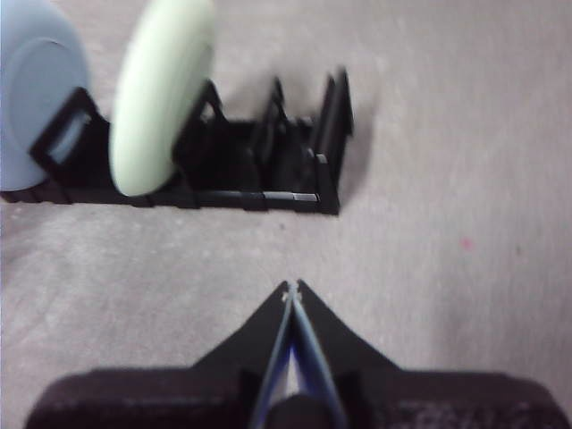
<question>what's the gap in depth from the spot at <350, 180> to the spot at <358, 54>
Measure in cm. Answer in JSON.</question>
<answer>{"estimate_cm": 11.7}</answer>
<question>what's the gap in depth from the spot at <341, 292> to the spot at <65, 249>
Measure in cm. Answer in JSON.</question>
<answer>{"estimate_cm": 9.4}</answer>
<question>what's the gap in depth from the spot at <558, 123> to the spot at <527, 40>
Measure in cm. Answer in JSON.</question>
<answer>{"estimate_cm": 7.8}</answer>
